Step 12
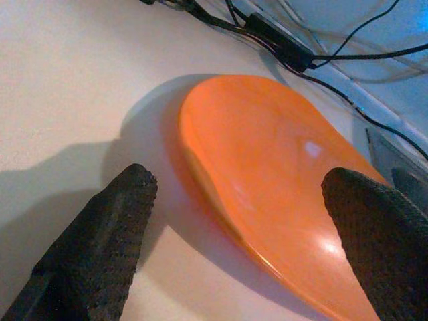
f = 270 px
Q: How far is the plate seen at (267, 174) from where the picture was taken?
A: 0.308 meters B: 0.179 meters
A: B
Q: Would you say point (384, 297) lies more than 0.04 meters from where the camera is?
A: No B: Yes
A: B
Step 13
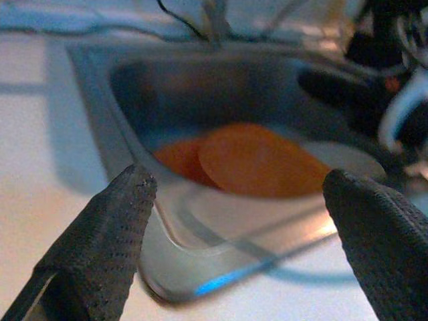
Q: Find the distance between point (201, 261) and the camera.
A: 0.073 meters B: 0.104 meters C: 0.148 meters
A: C
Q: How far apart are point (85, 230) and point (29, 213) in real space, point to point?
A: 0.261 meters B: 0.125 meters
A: B
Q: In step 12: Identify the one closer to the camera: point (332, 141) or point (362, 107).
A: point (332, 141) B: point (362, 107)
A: A
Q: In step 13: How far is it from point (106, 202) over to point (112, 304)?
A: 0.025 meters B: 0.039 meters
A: A
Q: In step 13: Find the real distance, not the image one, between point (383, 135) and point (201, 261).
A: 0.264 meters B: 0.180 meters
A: B
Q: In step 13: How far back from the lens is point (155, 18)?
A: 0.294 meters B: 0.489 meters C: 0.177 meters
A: B
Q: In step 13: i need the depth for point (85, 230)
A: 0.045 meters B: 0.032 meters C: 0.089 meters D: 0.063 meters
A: D
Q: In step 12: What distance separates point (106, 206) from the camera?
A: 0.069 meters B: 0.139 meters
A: A
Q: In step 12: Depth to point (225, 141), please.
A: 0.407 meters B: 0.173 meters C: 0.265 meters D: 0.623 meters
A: B
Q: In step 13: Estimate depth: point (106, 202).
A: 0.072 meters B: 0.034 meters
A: A
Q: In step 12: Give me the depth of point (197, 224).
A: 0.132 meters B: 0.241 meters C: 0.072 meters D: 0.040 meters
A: A
